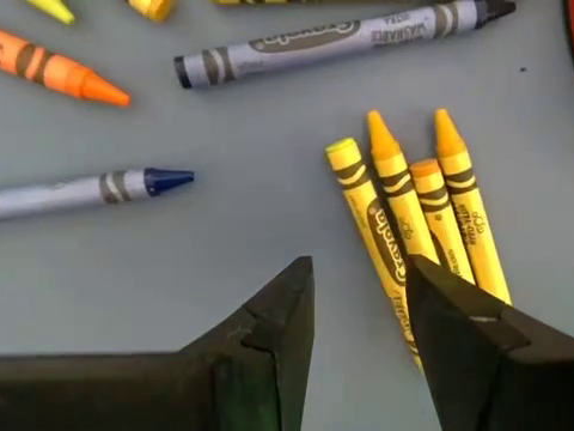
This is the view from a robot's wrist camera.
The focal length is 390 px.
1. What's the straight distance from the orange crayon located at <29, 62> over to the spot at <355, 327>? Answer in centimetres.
Around 11.3cm.
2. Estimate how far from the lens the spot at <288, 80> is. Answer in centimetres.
Around 10.6cm.
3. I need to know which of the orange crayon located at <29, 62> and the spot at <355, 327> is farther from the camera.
The spot at <355, 327>.
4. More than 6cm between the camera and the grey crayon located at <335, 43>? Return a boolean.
True
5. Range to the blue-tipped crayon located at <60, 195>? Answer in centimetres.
Around 10.6cm.
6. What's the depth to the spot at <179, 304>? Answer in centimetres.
Around 12.0cm.
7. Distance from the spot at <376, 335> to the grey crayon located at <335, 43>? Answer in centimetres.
Around 8.9cm.
